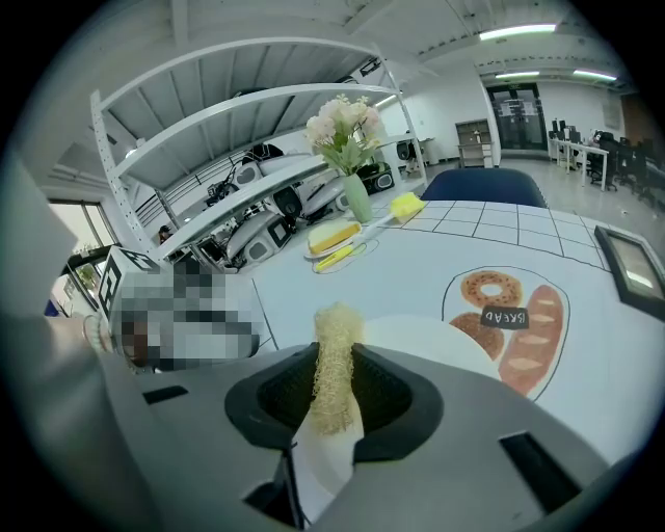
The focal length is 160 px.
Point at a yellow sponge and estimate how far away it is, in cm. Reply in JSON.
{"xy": [326, 235], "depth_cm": 32.6}
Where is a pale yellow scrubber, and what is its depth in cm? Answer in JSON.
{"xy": [338, 325], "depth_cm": 10.5}
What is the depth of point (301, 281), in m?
0.297
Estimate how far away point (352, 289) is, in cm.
21.9
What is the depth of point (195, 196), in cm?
341.9
